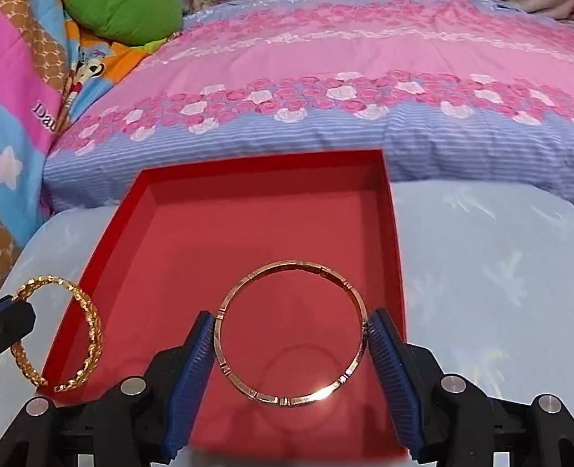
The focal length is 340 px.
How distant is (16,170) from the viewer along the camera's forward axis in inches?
14.62

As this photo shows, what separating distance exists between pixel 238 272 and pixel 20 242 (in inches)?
13.67

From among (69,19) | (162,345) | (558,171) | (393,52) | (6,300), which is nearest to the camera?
(6,300)

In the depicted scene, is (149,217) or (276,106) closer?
(149,217)

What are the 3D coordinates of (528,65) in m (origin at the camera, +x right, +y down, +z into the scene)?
(0.407, -0.285, 0.425)

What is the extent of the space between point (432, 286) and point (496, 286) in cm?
5.3

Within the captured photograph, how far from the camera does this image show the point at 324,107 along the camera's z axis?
0.377 m

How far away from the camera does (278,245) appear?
29.4 centimetres

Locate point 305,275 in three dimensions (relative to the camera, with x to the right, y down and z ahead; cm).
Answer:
(1.4, 3.3, 26.9)

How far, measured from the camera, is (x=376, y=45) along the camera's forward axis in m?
0.509

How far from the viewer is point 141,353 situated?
0.800 ft

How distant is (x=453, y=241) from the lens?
0.863ft

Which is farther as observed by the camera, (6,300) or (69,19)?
(69,19)

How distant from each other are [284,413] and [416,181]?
242mm

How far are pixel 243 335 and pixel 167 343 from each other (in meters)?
0.062

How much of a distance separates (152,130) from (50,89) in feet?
0.889

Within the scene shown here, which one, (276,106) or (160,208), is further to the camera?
(276,106)

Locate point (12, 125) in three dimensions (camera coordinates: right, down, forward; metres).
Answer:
(-0.407, -0.160, 0.370)

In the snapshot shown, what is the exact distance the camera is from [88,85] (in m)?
0.551

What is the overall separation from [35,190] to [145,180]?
240 millimetres

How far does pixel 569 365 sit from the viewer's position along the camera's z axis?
170 mm

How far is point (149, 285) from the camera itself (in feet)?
0.949

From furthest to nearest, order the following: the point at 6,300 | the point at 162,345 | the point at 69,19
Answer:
the point at 69,19
the point at 162,345
the point at 6,300
